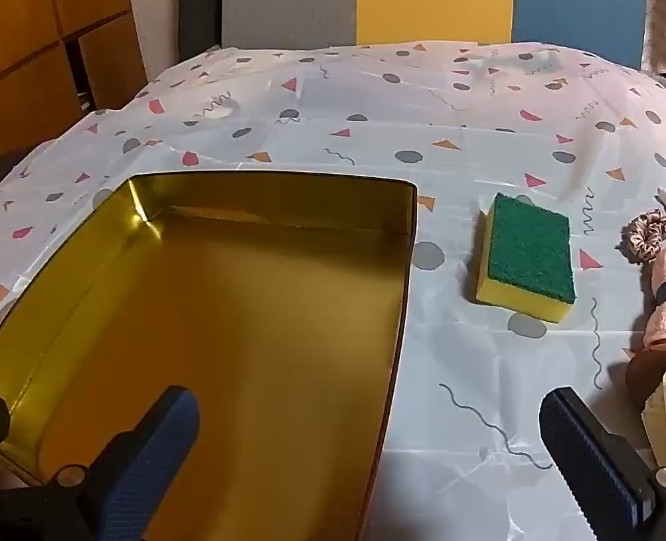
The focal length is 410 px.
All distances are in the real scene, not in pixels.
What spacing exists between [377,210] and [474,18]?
2.574ft

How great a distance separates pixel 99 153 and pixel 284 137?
0.979ft

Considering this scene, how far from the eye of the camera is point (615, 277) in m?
0.29

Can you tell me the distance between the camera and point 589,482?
71mm

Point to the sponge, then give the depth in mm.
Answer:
(528, 257), 272 mm

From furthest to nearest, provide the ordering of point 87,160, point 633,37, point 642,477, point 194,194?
point 633,37, point 87,160, point 194,194, point 642,477

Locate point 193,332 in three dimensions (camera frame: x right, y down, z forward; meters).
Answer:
(-0.102, 0.045, 0.283)

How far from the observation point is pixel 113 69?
114.3 cm

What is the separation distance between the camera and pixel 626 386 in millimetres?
218

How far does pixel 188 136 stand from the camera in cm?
50.1

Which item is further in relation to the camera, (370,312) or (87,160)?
(87,160)

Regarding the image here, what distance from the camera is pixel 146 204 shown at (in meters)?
0.38

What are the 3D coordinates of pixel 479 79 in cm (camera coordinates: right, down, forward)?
(26.8, -35.9, 67.0)

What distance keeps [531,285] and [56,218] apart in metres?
0.51

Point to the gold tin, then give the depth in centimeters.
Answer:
(212,337), 27.8 centimeters

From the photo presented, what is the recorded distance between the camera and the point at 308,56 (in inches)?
29.76

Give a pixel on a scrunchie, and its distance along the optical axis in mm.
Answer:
(647, 234), 312 mm

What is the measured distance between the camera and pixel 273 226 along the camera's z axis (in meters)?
0.36

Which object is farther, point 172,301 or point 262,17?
point 262,17

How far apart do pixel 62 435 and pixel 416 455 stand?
235mm
